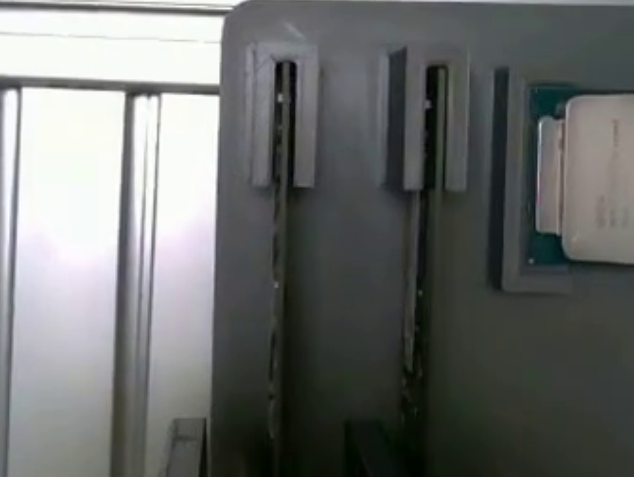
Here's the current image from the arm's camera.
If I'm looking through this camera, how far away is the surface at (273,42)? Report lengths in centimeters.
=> Roughly 19.4 centimeters.
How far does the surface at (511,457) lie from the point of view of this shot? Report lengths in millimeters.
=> Approximately 214 millimeters.
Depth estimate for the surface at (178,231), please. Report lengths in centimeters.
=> The surface at (178,231) sits about 20.6 centimeters away.
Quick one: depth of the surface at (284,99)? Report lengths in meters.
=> Maybe 0.174 meters.
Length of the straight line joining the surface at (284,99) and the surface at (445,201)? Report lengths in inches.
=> I'd say 2.2 inches.
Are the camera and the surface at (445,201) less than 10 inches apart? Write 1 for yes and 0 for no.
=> 1
